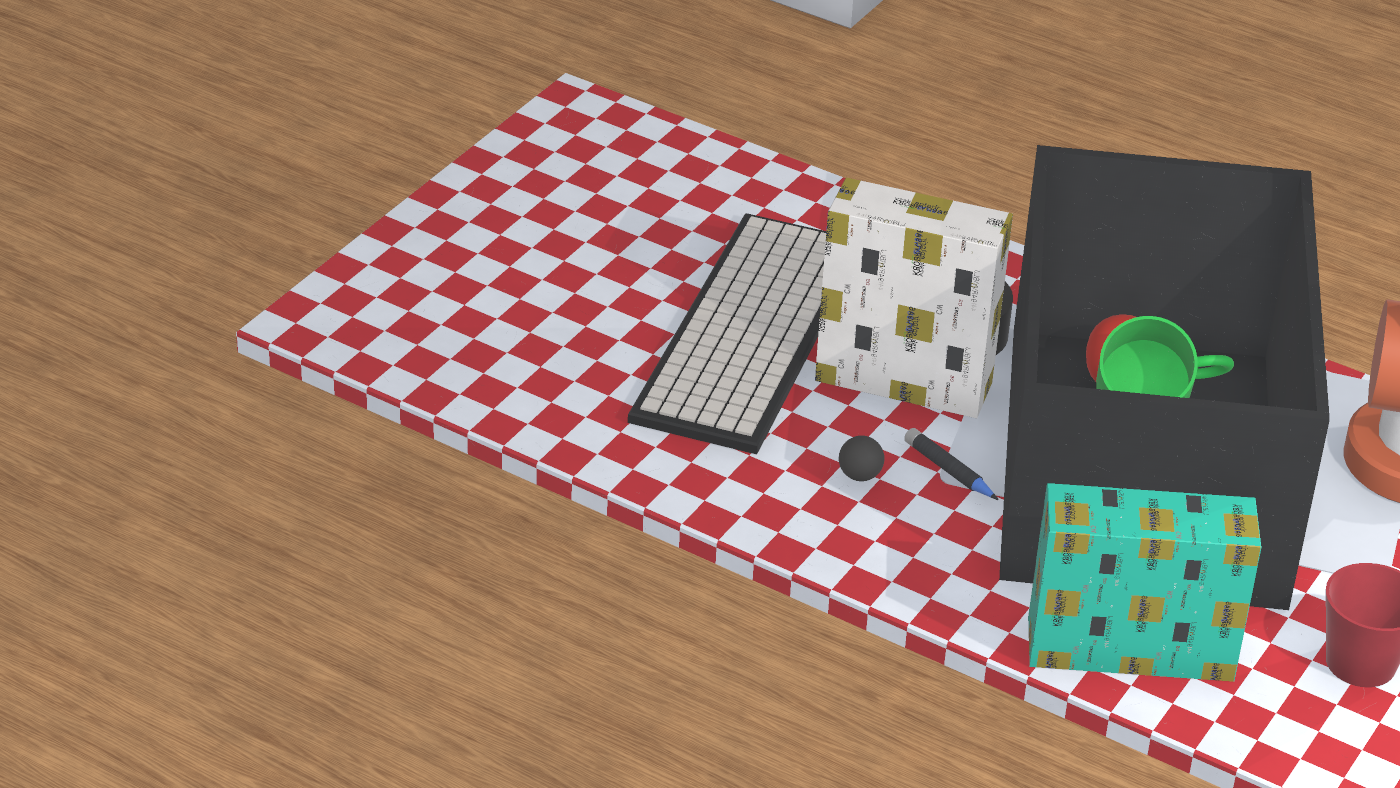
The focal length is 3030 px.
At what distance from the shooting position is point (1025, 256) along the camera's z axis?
2900mm

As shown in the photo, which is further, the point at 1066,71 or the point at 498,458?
the point at 1066,71

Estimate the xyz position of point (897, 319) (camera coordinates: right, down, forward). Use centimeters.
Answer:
(18.7, -7.1, 287.2)

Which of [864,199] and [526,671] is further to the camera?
[526,671]

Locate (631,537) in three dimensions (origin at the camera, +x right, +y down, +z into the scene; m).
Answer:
(-0.084, 0.177, 3.724)

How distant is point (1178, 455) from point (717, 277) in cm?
61.0

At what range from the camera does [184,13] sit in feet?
15.22

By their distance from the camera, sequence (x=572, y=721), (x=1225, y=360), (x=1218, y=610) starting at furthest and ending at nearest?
(x=572, y=721) → (x=1225, y=360) → (x=1218, y=610)

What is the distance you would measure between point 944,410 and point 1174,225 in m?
0.28

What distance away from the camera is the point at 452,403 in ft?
9.52

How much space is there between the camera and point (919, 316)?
2.86 metres

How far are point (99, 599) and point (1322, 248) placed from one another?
1.78 m

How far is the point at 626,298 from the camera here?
3.04 metres

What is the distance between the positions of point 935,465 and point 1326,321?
1.43 meters

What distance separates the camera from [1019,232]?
13.990 feet

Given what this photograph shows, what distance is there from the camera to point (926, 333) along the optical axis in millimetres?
2870

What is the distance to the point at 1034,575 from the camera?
2659mm
